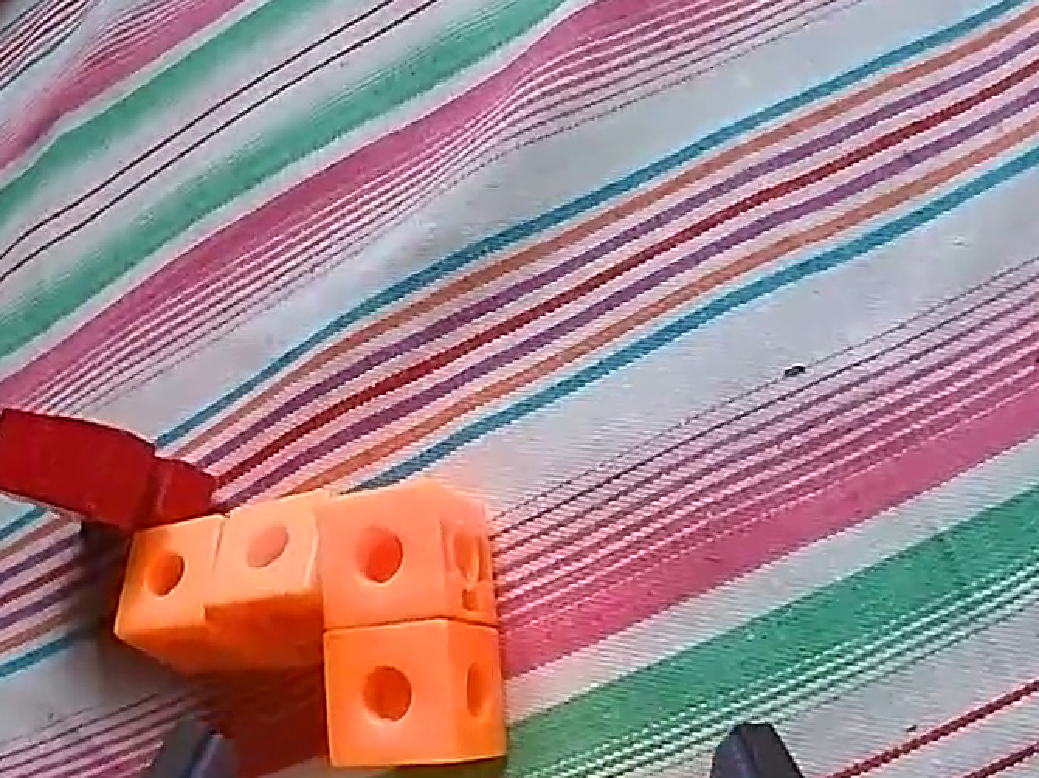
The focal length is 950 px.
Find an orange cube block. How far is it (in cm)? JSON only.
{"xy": [410, 691], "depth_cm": 13.0}
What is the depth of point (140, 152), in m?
0.213
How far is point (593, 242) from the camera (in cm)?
15.7
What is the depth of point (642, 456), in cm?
14.3
